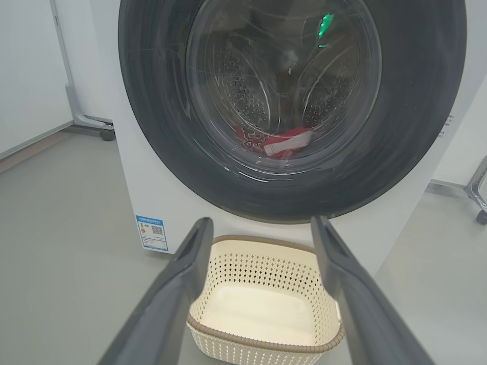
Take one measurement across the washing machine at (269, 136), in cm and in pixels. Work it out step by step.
Actual size ≈ 48.8 cm
Edges: (116, 136), (450, 136)
Size in pixels = 450 - 116 = 334 px
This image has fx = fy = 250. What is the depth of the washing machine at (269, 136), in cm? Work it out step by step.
Distance = focal length · actual size / size in pixels = 250 · 48.8 / 334 = 36.5 cm
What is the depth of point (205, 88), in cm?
34.4
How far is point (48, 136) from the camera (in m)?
0.84
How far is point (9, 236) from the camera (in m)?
0.53
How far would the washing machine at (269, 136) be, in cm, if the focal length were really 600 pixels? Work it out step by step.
Distance = focal length · actual size / size in pixels = 600 · 48.8 / 334 = 87.7 cm
